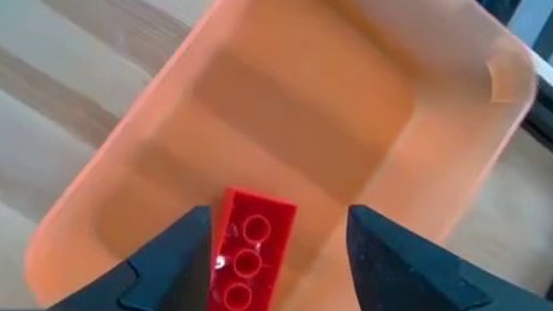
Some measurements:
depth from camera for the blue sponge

No blue sponge in view

I'd like the distance from the camera to the spot at pixel (x=295, y=236).

About 9.1 inches

Locate an orange bin and estimate the distance from the camera (inches).

(x=344, y=81), 9.3 inches

Which has the larger depth value, the spot at pixel (x=397, y=284) or the spot at pixel (x=111, y=91)?

The spot at pixel (x=111, y=91)

